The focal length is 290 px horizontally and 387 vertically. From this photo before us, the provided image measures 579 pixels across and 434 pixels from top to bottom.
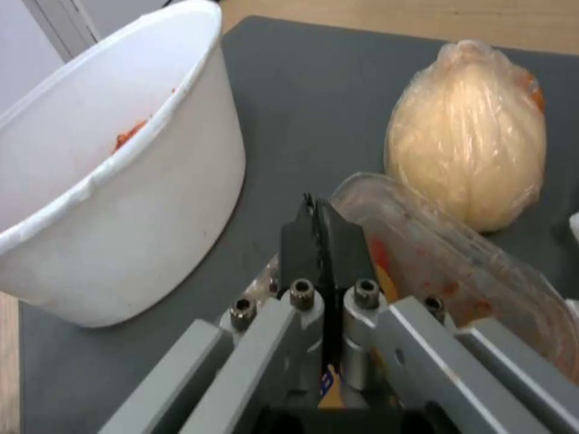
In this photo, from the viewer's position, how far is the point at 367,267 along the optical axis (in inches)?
3.97

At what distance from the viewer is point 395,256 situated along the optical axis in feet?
0.52

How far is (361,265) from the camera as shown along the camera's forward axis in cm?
10.2

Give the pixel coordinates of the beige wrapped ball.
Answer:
(467, 130)

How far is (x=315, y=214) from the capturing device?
0.426ft

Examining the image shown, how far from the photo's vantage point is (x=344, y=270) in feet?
0.33
